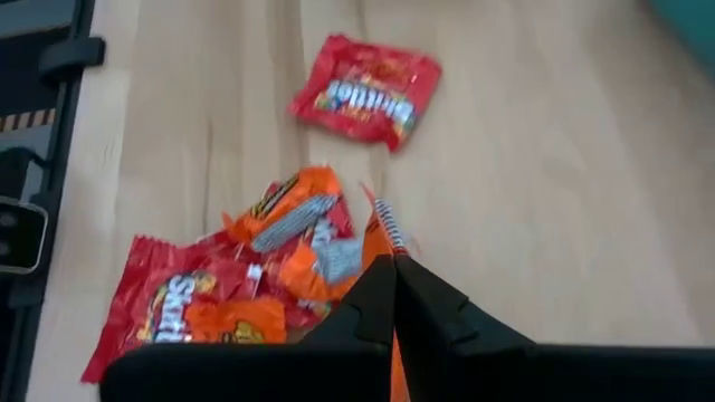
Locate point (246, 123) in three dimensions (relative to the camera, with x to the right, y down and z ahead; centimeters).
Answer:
(-8.0, -5.6, 25.2)

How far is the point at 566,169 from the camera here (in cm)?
20.9

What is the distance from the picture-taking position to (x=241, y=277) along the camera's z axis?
199 millimetres

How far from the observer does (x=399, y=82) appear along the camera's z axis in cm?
23.3

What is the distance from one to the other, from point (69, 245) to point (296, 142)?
172 mm

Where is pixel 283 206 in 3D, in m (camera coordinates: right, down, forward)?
(-0.045, 0.002, 0.207)

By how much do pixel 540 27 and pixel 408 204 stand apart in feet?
0.497

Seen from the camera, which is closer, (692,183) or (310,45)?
(692,183)

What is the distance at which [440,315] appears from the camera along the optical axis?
0.220 ft

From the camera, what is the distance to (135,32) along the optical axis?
0.298m

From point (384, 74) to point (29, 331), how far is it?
28.5 centimetres

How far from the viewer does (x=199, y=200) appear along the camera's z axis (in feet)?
0.788

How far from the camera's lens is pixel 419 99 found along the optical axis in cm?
23.1

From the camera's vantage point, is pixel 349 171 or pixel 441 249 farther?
pixel 349 171

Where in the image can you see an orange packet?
[384, 228]

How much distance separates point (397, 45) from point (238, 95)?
0.391 ft

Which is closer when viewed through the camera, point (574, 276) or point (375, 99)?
point (574, 276)

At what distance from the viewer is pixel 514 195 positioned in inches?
8.22
